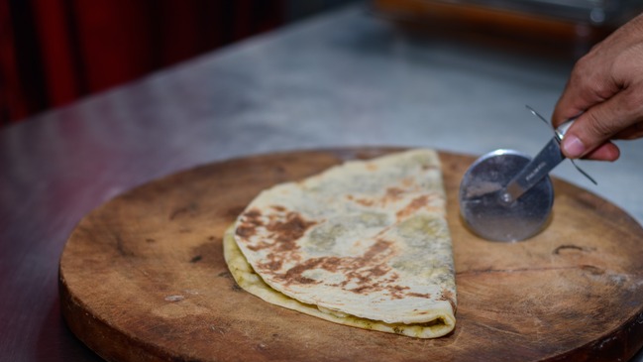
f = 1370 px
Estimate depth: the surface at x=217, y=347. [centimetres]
approximately 80.5 centimeters
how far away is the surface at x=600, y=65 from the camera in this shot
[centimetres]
approximately 93.0 centimeters
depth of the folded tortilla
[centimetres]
approximately 93.7 centimeters
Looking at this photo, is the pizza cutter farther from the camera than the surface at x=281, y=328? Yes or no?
yes
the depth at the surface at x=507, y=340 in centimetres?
approximately 82.0 centimeters
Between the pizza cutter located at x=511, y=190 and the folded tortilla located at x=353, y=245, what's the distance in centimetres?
approximately 11.8 centimeters
